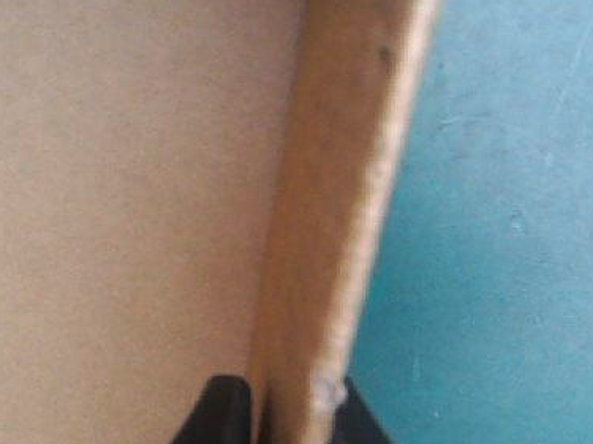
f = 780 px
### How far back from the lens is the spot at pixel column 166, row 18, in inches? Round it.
Looks like 7 inches.

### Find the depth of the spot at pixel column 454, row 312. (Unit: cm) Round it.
Approximately 19 centimeters.

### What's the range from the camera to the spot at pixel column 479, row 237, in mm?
It's 184 millimeters away.

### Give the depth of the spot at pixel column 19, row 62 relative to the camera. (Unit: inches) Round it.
Around 7 inches.

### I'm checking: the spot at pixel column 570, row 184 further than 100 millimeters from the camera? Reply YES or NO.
YES

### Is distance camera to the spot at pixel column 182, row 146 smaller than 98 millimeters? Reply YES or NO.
NO

